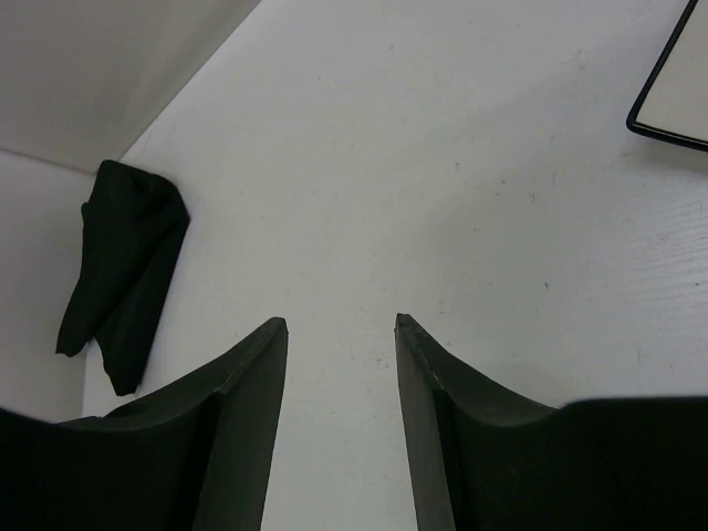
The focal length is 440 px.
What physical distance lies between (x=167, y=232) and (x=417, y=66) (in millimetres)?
341

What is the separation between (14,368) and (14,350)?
29 millimetres

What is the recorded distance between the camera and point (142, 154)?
0.626m

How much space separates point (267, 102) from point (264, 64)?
1.70 inches

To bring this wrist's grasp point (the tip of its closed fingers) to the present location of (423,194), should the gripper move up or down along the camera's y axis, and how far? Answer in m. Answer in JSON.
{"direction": "up", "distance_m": 0.063}

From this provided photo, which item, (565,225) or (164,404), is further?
(565,225)

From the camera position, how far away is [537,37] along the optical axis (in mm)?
221

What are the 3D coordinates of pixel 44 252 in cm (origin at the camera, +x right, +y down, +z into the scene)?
(-52.9, -2.7, 73.4)

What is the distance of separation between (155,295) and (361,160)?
321 millimetres

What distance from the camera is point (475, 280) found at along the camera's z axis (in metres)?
0.225

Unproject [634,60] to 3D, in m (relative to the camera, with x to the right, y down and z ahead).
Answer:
(0.121, -0.090, 0.188)

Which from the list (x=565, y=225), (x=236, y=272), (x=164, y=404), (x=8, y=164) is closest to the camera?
(x=164, y=404)

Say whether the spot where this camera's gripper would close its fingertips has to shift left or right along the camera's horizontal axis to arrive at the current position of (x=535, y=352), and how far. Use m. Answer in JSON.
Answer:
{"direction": "right", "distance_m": 0.087}

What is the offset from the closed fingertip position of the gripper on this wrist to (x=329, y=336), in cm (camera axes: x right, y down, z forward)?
(-1.3, 2.7, 14.7)

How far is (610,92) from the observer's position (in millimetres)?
193

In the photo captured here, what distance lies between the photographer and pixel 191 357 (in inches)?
16.86

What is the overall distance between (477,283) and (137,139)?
0.624 metres

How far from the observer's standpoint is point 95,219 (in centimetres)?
63.7

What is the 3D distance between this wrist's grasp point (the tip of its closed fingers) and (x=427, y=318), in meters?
0.104

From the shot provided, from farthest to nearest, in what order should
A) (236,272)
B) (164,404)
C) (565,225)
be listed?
(236,272) → (565,225) → (164,404)

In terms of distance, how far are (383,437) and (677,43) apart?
229mm

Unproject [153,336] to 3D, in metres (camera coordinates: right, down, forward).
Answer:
(-0.236, 0.079, 0.507)

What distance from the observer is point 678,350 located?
162mm

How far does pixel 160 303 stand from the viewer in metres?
0.498

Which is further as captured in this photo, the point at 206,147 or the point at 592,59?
the point at 206,147

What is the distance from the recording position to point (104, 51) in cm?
51.9

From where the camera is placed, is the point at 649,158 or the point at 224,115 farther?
the point at 224,115
